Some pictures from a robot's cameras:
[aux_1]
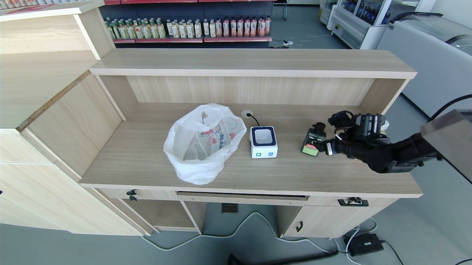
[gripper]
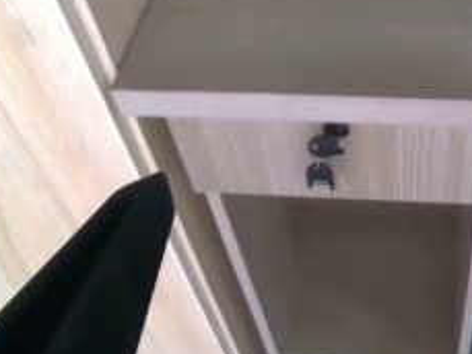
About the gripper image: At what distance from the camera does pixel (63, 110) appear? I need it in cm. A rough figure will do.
60
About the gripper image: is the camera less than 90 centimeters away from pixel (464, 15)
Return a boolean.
true
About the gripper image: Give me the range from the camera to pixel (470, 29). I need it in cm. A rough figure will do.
55
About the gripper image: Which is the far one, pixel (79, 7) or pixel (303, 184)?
pixel (303, 184)
